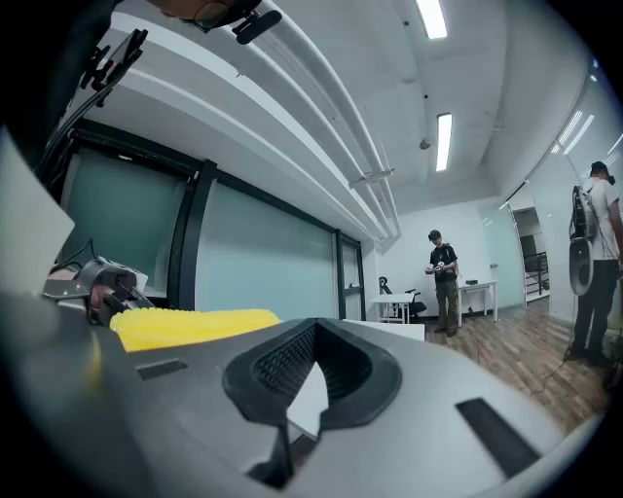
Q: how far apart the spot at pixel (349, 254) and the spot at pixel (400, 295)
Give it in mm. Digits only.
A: 1000
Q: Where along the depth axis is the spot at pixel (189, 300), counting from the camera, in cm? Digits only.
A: 50.2
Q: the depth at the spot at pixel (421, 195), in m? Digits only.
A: 2.854
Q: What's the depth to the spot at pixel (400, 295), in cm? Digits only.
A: 197.1
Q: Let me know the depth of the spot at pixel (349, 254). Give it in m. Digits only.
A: 2.254
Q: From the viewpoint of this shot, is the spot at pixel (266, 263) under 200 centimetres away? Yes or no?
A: yes
